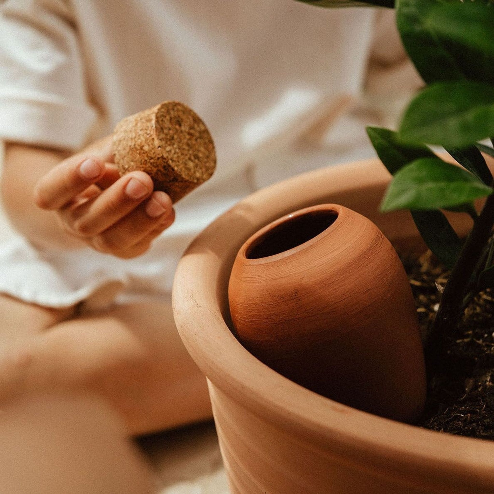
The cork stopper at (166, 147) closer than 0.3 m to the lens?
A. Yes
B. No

B

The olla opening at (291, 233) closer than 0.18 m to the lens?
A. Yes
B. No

B

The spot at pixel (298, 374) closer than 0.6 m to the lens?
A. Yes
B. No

A

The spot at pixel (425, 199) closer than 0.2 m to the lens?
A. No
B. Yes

A

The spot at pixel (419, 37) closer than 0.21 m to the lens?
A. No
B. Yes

A

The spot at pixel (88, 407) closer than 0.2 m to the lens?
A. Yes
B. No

B

